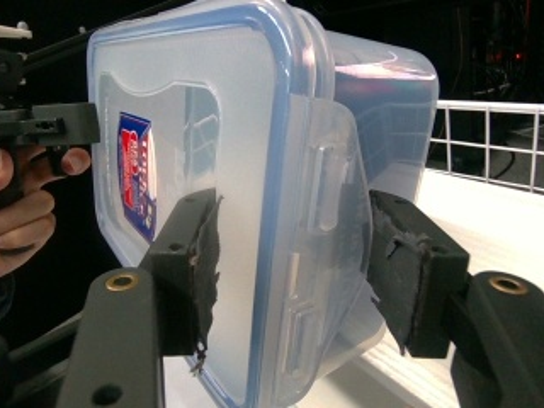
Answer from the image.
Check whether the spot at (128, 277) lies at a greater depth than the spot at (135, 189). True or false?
false

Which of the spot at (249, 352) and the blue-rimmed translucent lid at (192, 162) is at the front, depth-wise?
The spot at (249, 352) sits closer.

